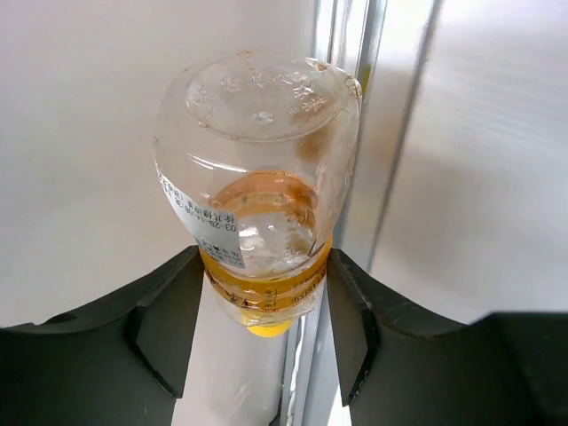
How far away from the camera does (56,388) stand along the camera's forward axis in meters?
0.04

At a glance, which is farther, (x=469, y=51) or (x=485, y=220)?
(x=485, y=220)

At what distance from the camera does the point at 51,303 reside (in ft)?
0.54

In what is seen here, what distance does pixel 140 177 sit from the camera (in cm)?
16.4

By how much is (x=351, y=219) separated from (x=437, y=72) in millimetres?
88

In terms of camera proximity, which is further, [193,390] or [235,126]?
[235,126]

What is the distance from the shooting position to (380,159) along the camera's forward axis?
0.17m

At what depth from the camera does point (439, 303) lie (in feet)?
0.57

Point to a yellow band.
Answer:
(257, 178)

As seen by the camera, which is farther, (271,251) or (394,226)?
(394,226)

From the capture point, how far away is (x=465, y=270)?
0.16m

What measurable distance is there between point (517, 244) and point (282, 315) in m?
0.10

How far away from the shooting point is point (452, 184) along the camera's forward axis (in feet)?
0.47

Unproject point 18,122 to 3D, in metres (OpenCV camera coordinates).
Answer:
(-0.093, -0.034, 0.124)

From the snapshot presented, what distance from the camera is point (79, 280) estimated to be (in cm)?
16.9

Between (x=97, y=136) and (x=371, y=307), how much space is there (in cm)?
12.7

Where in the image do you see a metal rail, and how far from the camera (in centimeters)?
(369, 154), 16.9 centimeters

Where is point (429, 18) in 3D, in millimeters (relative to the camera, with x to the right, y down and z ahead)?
(55, -72, 125)

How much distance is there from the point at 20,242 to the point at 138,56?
0.09 m
